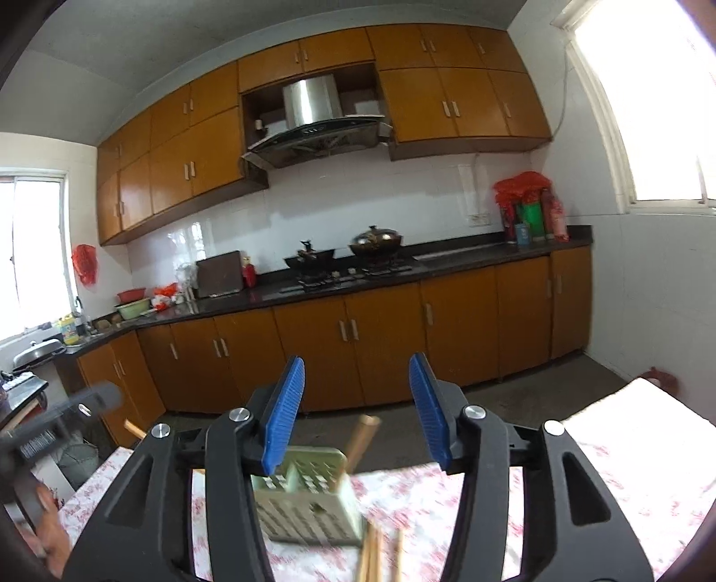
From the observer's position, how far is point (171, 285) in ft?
6.420

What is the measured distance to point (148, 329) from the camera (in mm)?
1480

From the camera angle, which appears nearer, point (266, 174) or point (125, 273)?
point (266, 174)

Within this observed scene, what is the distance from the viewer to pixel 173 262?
200.2 centimetres

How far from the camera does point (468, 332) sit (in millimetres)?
1382

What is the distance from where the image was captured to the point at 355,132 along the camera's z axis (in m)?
1.440

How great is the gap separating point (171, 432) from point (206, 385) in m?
1.808

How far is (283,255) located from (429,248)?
1.040 meters

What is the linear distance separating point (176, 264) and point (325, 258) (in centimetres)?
143.5

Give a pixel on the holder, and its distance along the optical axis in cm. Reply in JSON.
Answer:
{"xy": [309, 506], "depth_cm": 21.4}

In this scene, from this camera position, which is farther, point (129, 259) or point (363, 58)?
point (129, 259)

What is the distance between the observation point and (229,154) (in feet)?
4.748

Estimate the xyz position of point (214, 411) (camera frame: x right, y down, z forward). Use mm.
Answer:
(-972, 816, 1567)

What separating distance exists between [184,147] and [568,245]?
2.541 metres

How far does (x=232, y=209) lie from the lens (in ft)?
6.229

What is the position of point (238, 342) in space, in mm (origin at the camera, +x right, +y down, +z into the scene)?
(-670, 290, 1445)

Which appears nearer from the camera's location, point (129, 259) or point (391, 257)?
point (391, 257)

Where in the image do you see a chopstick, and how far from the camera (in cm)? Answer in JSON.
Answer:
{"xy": [360, 443], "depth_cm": 17.0}

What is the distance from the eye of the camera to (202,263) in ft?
6.297
